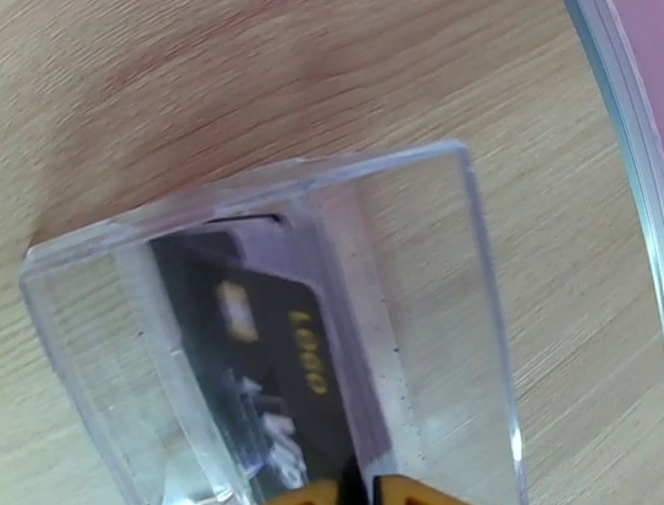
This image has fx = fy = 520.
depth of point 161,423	0.155 m
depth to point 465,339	0.176 m
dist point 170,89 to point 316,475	0.113 m
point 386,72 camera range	0.155 m
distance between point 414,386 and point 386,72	0.106 m
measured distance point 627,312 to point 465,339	0.081 m
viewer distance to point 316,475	0.101 m
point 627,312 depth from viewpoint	0.192 m
